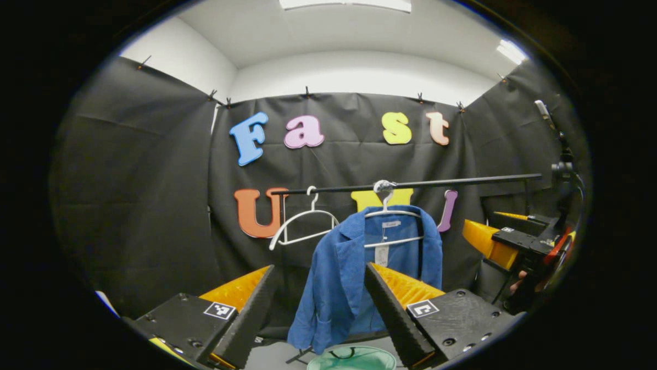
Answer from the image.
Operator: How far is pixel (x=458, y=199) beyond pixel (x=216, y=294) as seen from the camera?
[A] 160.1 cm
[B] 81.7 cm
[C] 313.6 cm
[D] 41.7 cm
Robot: B
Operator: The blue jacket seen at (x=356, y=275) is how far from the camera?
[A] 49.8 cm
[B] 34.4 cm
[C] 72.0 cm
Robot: B
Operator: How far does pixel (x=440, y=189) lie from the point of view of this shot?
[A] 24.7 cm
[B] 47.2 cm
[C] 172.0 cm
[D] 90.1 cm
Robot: D
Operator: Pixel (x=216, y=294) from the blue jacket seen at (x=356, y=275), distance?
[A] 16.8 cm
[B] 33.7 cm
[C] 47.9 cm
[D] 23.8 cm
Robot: B
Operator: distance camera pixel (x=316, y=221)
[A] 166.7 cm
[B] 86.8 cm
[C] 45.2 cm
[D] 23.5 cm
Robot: B
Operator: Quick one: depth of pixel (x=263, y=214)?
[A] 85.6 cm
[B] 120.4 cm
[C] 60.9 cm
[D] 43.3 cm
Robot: A
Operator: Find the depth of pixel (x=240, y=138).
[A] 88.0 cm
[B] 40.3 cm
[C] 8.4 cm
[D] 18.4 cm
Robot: A
